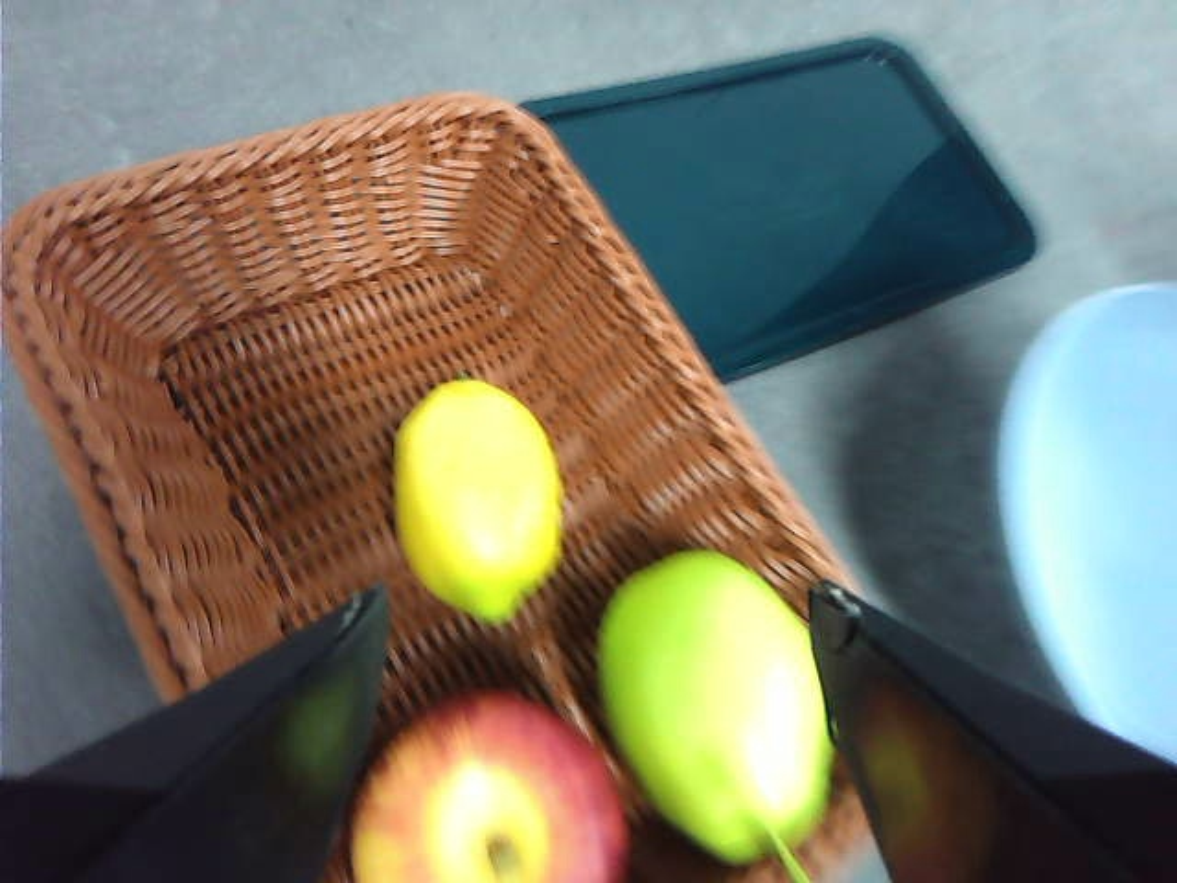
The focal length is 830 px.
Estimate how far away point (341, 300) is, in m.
0.33
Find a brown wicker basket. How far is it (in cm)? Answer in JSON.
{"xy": [276, 240], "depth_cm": 31.4}
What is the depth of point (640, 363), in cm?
31.0
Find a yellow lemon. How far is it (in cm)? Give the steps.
Position in the image: (479, 493)
Endpoints: (479, 381), (479, 619)
Span in the image = 619 - 381 = 238 px
Actual span ≈ 7.9 cm
Distance from the camera = focal length · actual span / span in the image = 830 · 7.9 / 238 = 27.6 cm
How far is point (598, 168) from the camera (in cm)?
40.0
